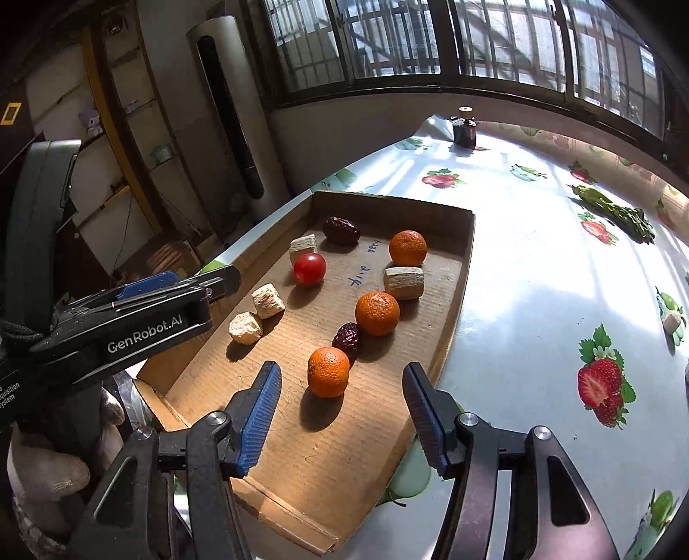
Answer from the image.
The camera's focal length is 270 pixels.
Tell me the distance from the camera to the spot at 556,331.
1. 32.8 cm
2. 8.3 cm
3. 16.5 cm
3. 16.5 cm
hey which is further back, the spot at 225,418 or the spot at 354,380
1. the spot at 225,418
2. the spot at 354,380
2. the spot at 354,380
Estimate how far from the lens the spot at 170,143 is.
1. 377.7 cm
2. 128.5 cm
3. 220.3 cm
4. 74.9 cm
2. 128.5 cm
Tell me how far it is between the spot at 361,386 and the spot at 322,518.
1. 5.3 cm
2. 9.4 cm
2. 9.4 cm
